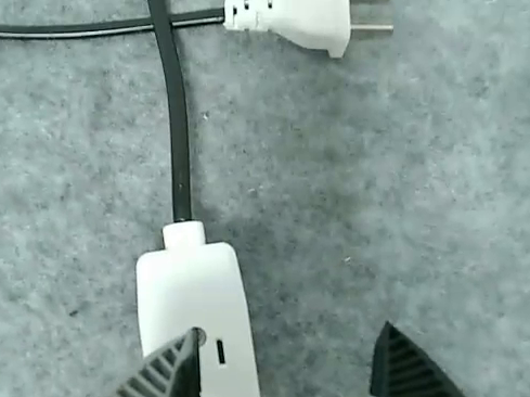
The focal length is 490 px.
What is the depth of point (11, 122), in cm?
15.5
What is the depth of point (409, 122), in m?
0.161
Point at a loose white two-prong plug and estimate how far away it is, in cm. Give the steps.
Pixel: (293, 18)
Opposite edges: (225, 27), (391, 27)
Apparent size = 391 - 225 = 166 px
Actual size: about 5.5 cm
Distance = focal length * actual size / apparent size = 490 * 5.5 / 166 = 16.2 cm
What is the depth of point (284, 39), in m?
0.161
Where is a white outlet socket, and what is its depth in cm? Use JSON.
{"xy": [202, 311], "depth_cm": 13.4}
